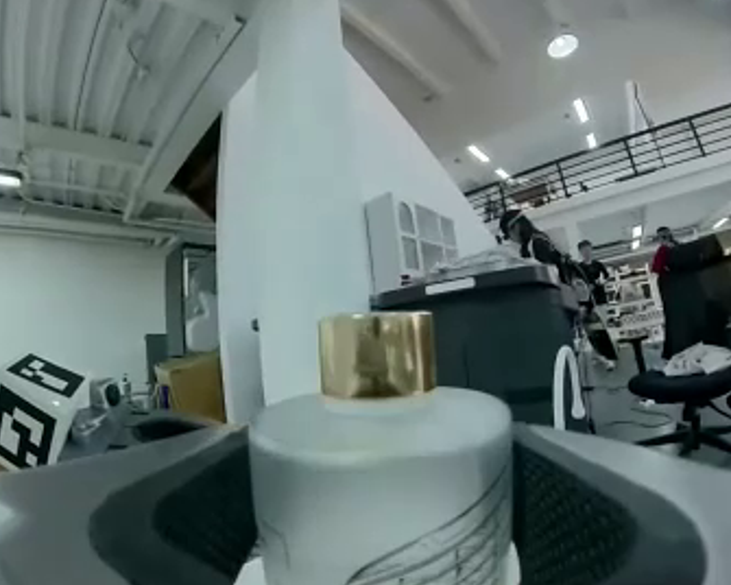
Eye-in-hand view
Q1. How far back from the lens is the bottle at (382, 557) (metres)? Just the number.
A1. 0.065

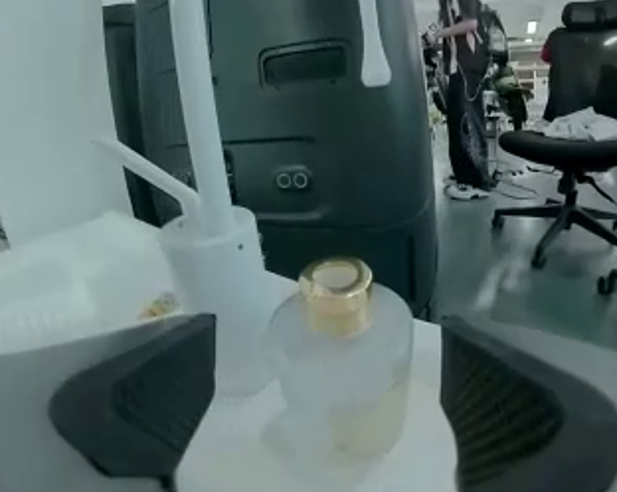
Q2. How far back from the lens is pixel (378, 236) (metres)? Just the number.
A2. 0.424

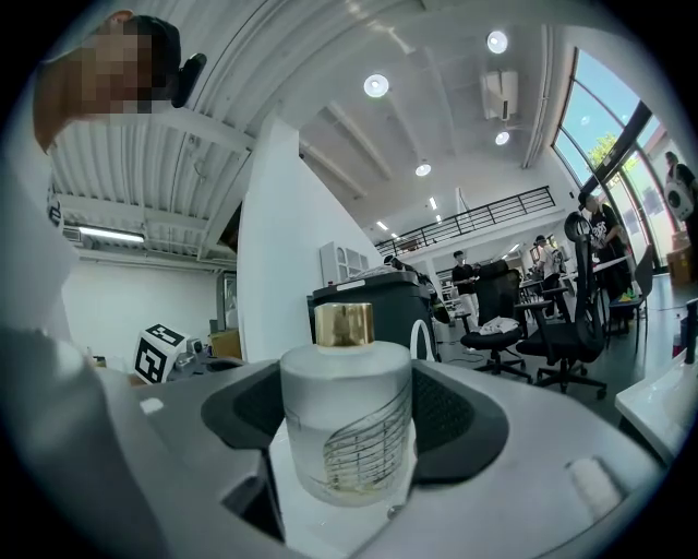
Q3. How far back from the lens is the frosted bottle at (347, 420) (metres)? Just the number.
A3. 0.059

